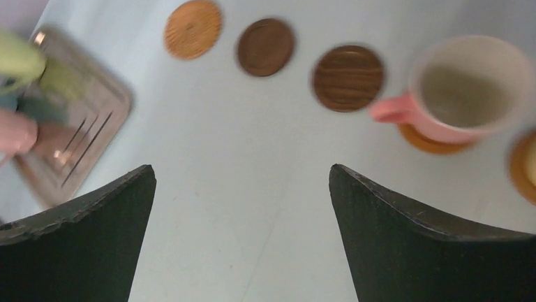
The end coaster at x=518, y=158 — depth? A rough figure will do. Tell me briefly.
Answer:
Roughly 0.30 m from the viewpoint.
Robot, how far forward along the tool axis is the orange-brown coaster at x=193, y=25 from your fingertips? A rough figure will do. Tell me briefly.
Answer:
About 0.37 m, forward only.
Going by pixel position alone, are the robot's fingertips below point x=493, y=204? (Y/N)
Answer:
N.
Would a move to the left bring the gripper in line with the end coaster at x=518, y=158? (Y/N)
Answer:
N.
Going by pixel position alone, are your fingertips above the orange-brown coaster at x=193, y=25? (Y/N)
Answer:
N.
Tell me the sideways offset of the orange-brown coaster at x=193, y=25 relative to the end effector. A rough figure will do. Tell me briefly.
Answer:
From here, 0.08 m to the left.
